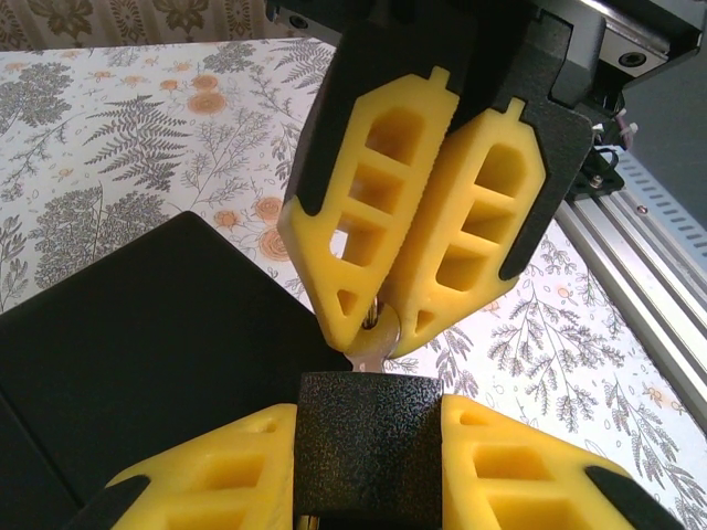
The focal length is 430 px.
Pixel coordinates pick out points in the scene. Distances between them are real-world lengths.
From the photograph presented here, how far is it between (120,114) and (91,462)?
44.7 cm

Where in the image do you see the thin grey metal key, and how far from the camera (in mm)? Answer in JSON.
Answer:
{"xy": [376, 345], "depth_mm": 103}

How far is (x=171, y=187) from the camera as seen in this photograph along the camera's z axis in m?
0.393

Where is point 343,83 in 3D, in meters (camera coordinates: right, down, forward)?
(-0.003, -0.035, 0.083)

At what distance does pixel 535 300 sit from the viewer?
0.349 metres

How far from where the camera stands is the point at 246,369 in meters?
0.112

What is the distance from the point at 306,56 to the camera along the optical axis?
1.793 ft

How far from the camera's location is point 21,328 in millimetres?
114

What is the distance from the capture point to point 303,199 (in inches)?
3.50

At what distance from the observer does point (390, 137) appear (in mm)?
95

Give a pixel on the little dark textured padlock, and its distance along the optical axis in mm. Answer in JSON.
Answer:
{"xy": [371, 414], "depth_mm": 86}

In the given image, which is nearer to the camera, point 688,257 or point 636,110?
point 688,257

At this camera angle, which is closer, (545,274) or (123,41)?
(545,274)

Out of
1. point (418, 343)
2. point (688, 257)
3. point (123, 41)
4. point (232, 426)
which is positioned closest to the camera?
point (232, 426)

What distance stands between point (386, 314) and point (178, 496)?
59mm

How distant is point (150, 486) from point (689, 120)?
0.669m

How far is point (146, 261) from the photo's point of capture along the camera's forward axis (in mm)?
125

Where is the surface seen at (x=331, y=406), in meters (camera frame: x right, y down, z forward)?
(-0.005, 0.029, 0.087)

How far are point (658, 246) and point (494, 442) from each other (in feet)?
1.363
